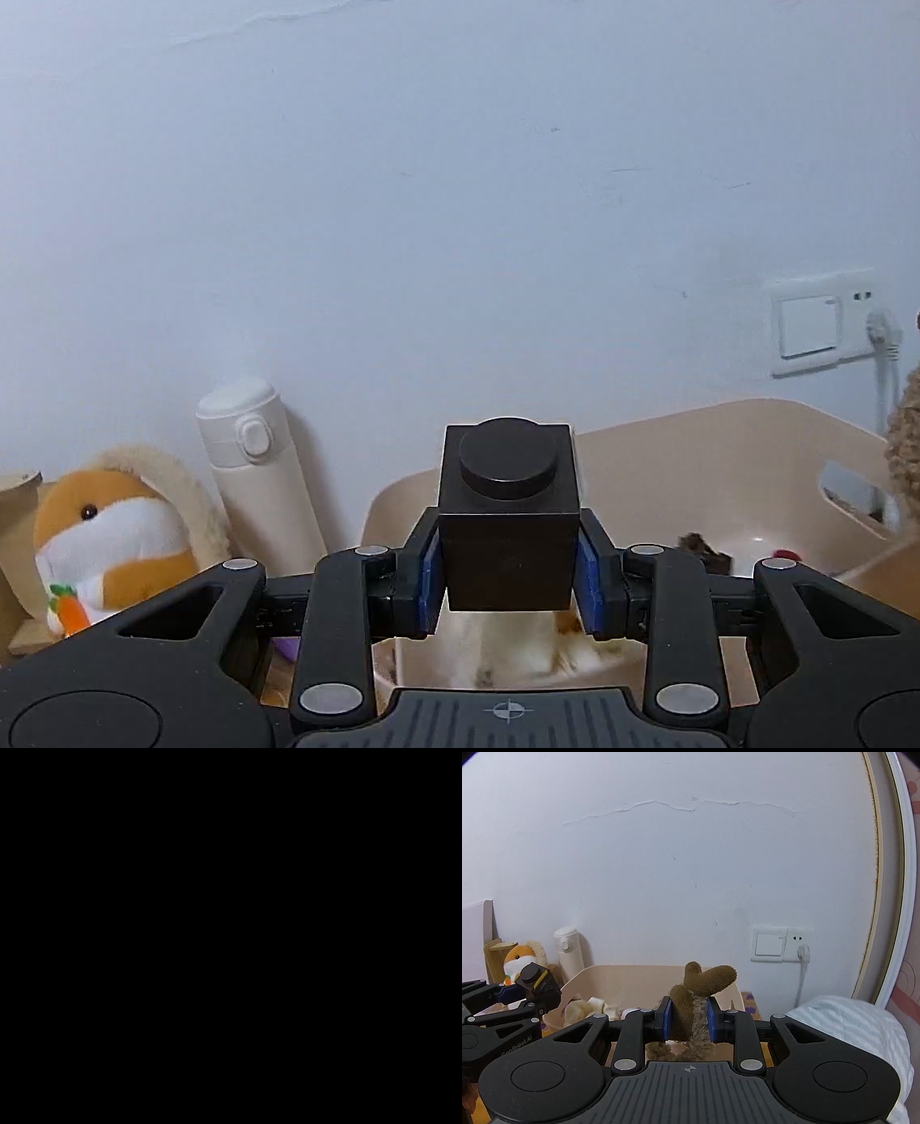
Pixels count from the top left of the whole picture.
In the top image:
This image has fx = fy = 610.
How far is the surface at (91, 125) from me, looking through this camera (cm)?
38.0 centimeters

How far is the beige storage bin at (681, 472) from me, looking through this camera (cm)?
39.6 centimeters

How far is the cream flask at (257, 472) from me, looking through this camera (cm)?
39.3 centimeters

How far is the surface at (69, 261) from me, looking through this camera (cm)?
40.3 centimeters

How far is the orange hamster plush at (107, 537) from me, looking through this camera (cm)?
30.4 centimeters

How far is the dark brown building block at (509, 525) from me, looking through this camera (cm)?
12.5 centimeters

